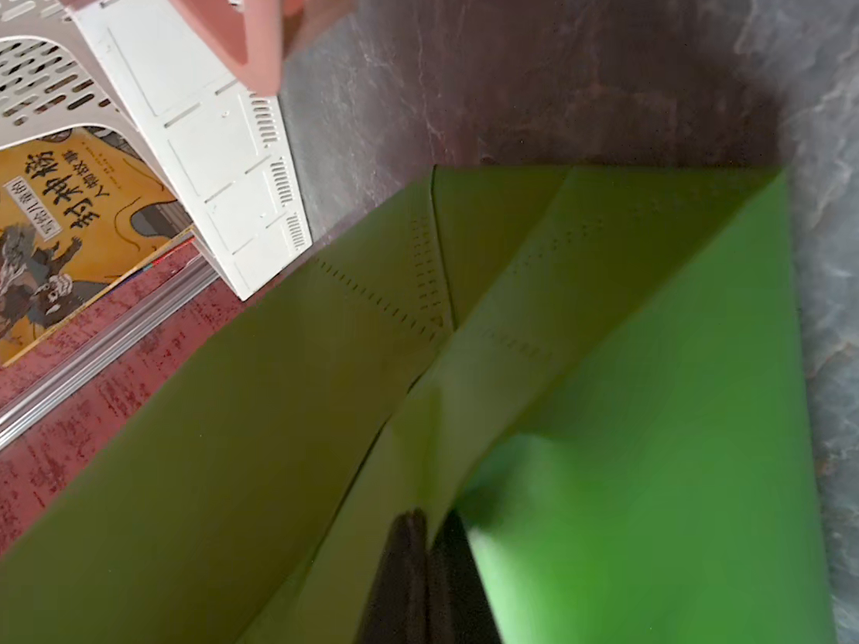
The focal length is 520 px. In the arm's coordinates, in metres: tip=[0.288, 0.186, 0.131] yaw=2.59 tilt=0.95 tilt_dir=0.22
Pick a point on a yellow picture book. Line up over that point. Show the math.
Yellow picture book: at (35, 223)
Spot straight below the gripper: (747, 164)
Error right in the image ~ -0.336 m
Error up in the image ~ -0.215 m
Image right, in the arm's axes = (cos(yaw), sin(yaw)) = (cos(2.59), sin(2.59)) = (-0.852, 0.524)
Image up, in the arm's axes = (-sin(yaw), cos(yaw)) = (-0.524, -0.852)
Move = error right * image right + error up * image up = -0.336 * (-0.852, 0.524) + (-0.215) * (-0.524, -0.852) = (0.399, 0.007) m
Goal = tip + move = (0.288, 0.186) + (0.399, 0.007) = (0.687, 0.193) m
Length of the move = sqrt(0.399**2 + 0.007**2) = 0.399 m
Lined up before the move (within 0.02 m)? 0.399 >= 0.02, so no
